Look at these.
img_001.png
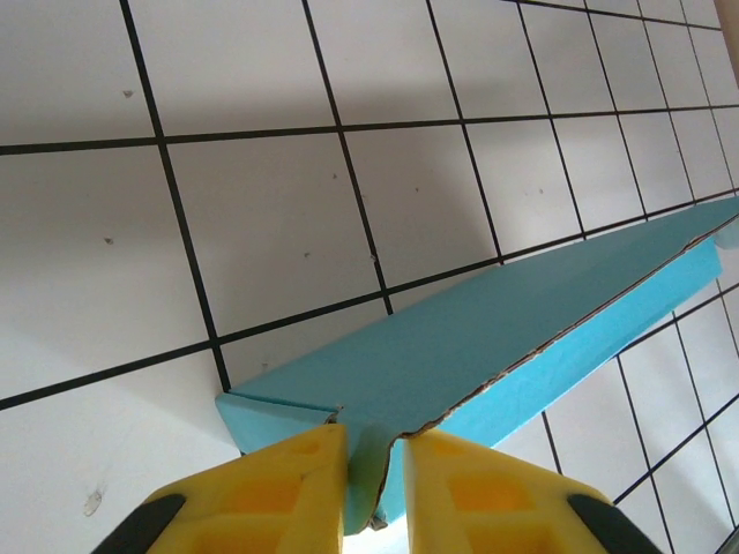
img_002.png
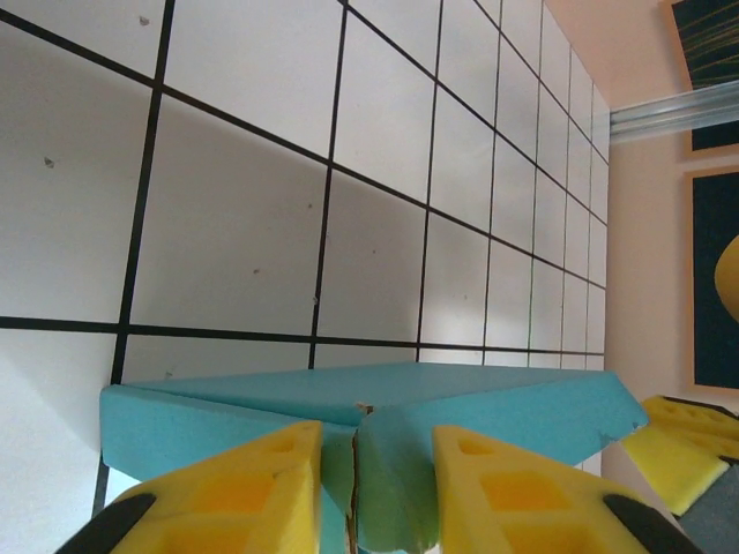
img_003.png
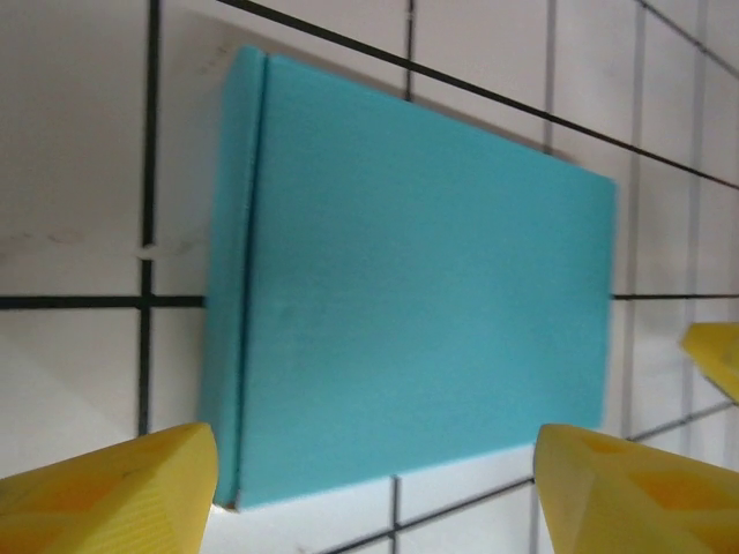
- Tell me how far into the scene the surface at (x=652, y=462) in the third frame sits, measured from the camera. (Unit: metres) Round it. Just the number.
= 0.07
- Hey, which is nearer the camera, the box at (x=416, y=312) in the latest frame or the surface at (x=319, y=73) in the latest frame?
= surface at (x=319, y=73) in the latest frame
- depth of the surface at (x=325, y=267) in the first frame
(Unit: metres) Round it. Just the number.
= 0.25
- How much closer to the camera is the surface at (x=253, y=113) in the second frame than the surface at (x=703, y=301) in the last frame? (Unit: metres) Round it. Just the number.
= 0.16
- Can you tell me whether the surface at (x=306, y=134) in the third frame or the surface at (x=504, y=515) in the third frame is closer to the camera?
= surface at (x=306, y=134) in the third frame
